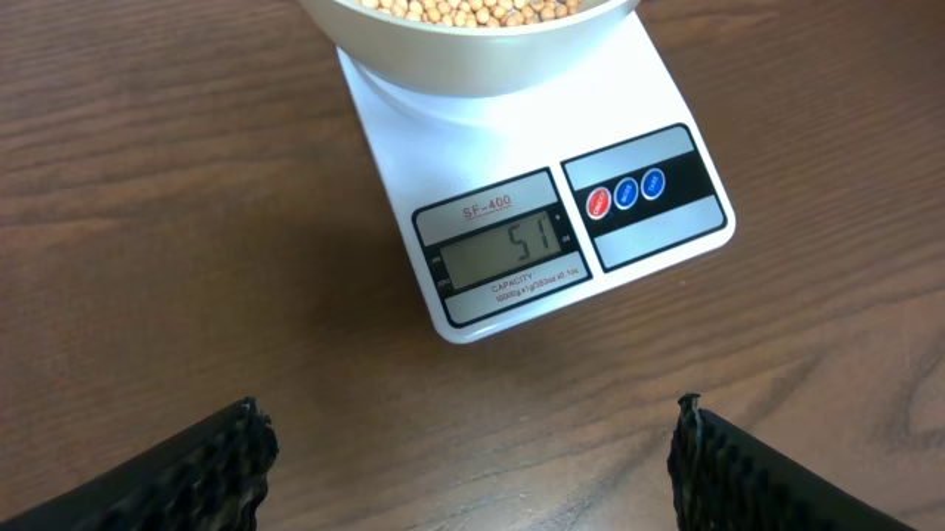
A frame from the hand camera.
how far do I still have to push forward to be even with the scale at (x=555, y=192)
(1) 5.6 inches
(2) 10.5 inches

(1) 5.6 inches

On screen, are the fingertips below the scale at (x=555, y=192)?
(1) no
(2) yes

(2) yes

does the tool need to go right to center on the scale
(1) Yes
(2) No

(1) Yes

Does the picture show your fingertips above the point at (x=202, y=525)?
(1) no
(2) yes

(2) yes

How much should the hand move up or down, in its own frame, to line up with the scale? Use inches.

Up: 0.2 inches.

